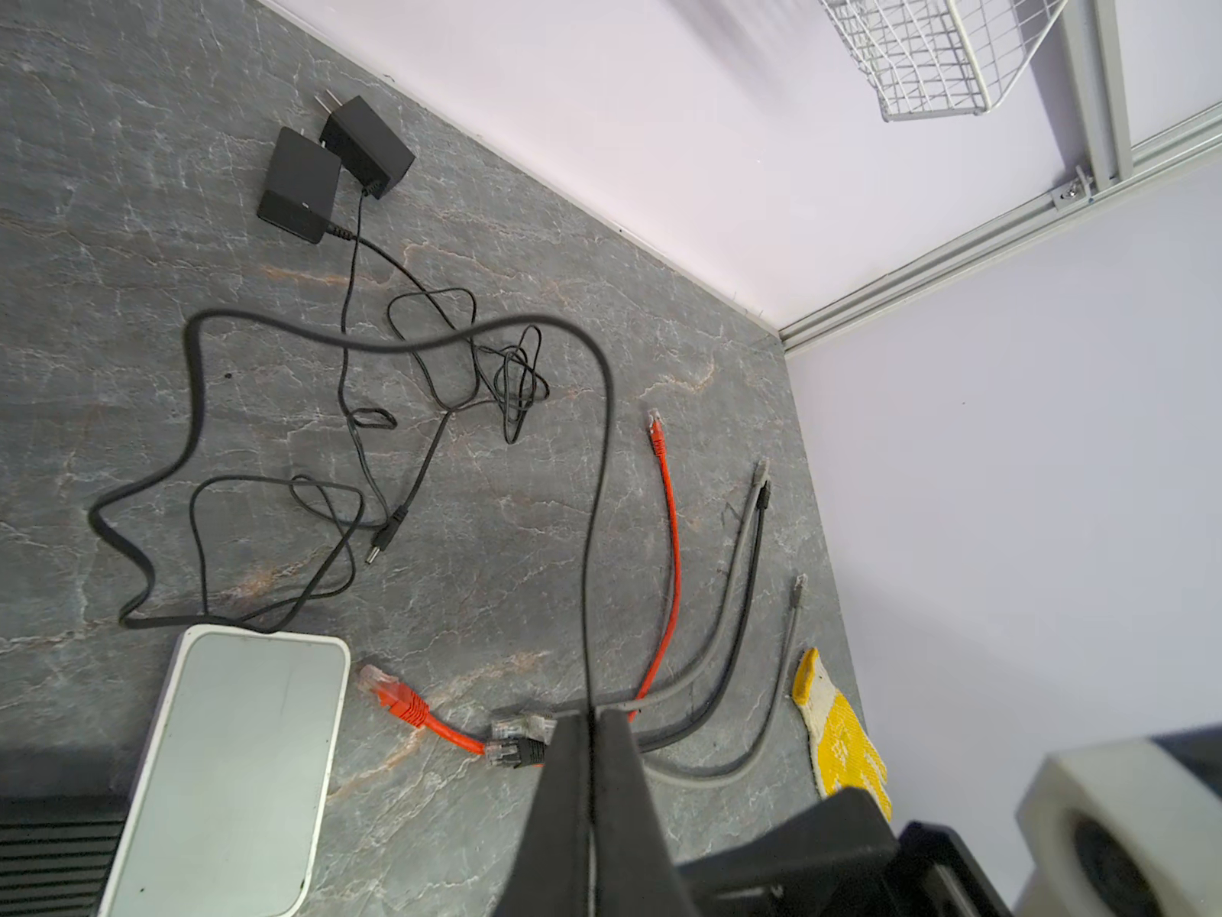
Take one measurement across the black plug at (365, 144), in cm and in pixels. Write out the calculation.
True span ≈ 8.4 cm
Opposite edges: (317, 96), (399, 179)
Span in pixels = sqrt((399 - 317)^2 + (179 - 96)^2) = 117 px
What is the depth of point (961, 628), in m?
0.66
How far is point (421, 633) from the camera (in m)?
0.30
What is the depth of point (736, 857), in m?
0.15
